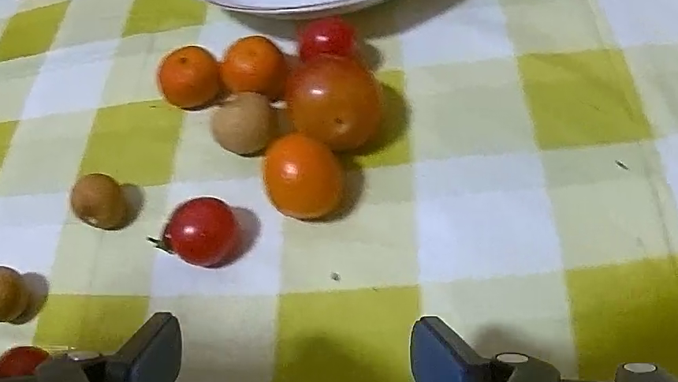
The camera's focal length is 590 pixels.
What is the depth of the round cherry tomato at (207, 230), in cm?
23.8
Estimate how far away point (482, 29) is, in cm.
27.7
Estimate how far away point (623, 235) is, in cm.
20.4
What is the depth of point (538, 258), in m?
0.210
